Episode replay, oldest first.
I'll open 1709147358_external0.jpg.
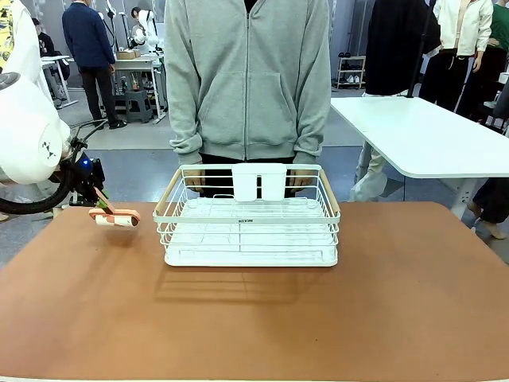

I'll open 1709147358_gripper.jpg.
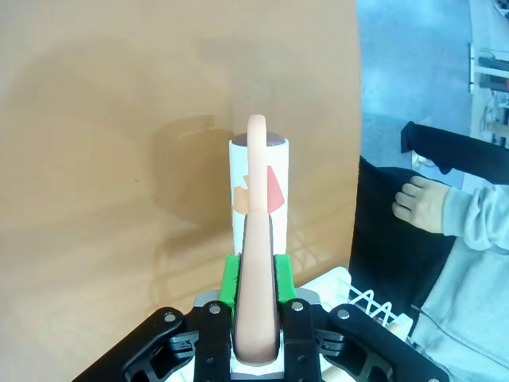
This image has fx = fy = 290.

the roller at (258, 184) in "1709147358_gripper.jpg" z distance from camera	6.2in
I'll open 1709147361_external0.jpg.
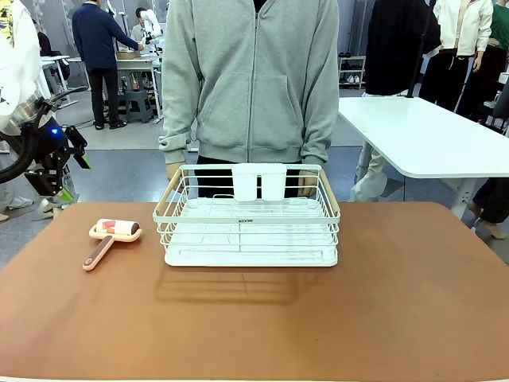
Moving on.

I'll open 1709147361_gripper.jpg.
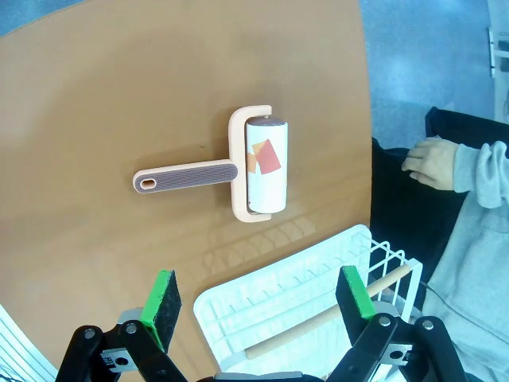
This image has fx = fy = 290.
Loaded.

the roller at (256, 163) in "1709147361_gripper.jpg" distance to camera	12.0in
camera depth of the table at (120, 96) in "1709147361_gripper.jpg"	10.1in
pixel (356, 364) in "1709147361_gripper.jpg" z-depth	2.9in
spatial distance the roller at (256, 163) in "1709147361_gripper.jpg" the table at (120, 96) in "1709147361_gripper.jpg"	6.3in
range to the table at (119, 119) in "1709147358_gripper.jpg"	7.7in
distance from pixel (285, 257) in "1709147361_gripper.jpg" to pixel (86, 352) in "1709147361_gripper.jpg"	14.2in
